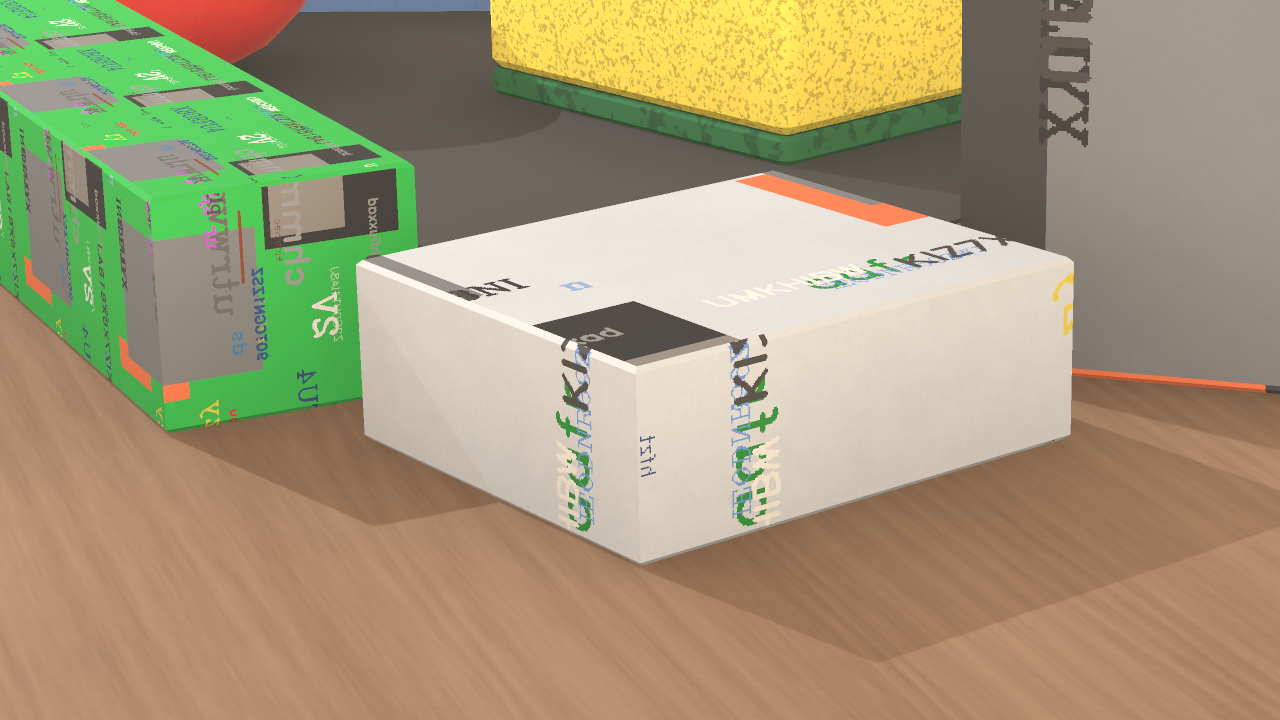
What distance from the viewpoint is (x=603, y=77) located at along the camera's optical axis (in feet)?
2.219

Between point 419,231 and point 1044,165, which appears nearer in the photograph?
point 1044,165

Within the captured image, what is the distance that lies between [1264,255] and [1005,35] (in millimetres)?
53

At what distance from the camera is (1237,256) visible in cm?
49.1

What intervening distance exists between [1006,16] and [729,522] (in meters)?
0.102

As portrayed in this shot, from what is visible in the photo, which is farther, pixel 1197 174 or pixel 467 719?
pixel 1197 174

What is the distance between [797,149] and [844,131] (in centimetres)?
1.3

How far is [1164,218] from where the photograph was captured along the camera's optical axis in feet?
1.619

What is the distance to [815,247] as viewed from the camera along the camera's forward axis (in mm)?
480

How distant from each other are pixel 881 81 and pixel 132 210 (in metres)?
0.209

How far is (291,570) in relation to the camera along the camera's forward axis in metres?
0.437

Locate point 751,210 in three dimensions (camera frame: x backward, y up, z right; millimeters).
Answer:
(-501, 24, 18)

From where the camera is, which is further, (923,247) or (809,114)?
(809,114)

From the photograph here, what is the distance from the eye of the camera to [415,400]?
1.554 ft

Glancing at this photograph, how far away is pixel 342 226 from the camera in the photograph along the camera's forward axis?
49.6cm

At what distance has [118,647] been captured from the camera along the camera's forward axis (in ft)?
1.352

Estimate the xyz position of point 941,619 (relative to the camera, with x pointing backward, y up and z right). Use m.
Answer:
(-0.415, -0.034, 0.040)
